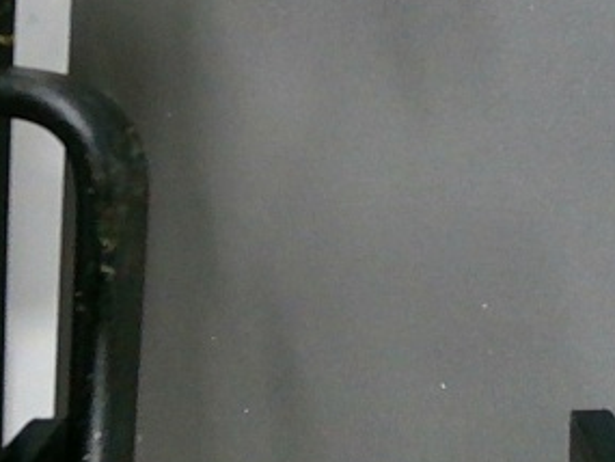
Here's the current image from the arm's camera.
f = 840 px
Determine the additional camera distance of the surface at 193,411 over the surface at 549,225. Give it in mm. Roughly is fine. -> around 50 millimeters
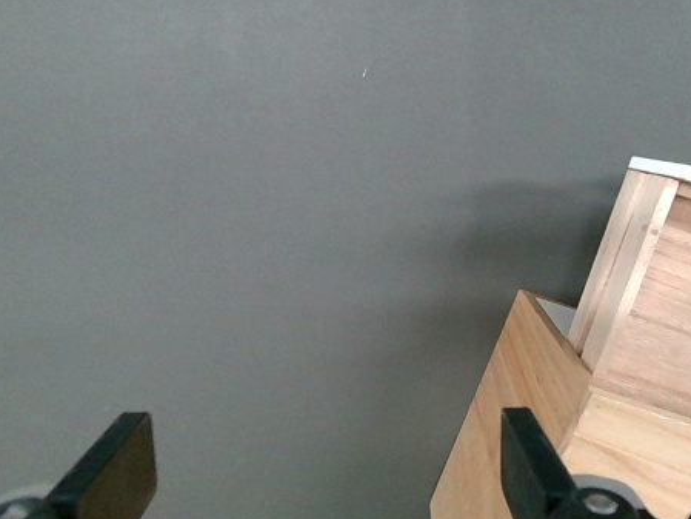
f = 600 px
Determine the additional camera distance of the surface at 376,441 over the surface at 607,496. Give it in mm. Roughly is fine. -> around 530 millimeters
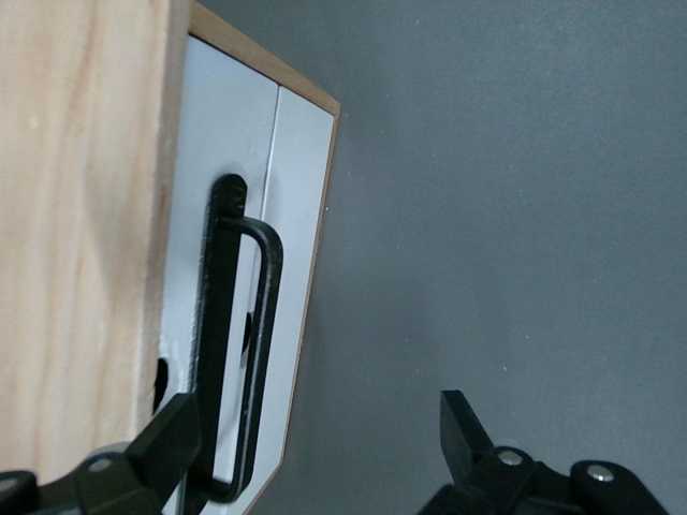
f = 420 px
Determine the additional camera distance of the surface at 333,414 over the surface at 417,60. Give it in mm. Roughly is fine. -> around 67 millimeters
